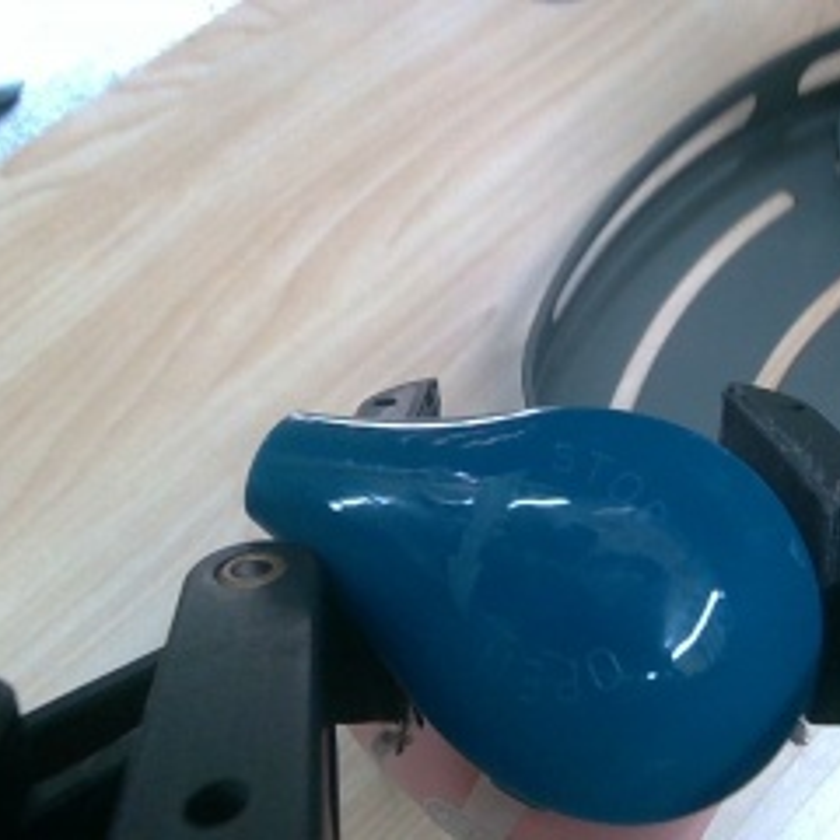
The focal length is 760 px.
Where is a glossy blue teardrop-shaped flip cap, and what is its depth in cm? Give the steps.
Location: (565, 558)
Opposite edges: (441, 422), (749, 776)
Apparent span = sqrt((749 - 441)^2 + (776 - 422)^2) = 469 px
Actual span: about 4.7 cm
Distance from the camera = focal length * actual span / apparent span = 760 * 4.7 / 469 = 7.6 cm
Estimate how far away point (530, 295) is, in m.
0.27
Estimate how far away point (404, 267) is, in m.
0.28
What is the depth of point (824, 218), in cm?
27.7
